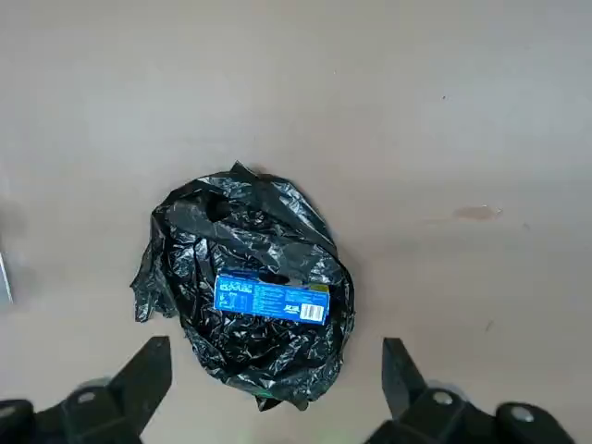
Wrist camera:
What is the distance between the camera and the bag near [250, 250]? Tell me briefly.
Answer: The z-distance from the camera to the bag near [250, 250] is 50.9 centimetres.
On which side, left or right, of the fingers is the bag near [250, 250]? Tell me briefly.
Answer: With the gripper as reference, the bag near [250, 250] sits to the left.
